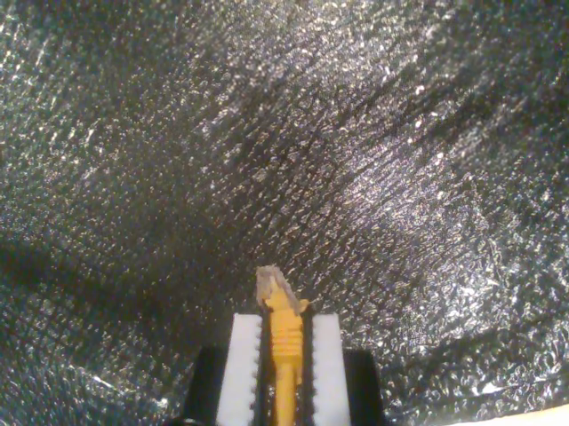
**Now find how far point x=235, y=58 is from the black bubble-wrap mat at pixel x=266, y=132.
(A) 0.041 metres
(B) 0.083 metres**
A

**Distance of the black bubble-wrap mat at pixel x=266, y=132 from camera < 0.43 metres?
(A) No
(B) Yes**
B

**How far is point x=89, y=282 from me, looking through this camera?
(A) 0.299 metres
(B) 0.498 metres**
A

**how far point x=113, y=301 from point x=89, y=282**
0.017 metres.

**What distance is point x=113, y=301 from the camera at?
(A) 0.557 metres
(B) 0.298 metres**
B

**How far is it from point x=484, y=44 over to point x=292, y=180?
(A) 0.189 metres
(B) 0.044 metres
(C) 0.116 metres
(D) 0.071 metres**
C

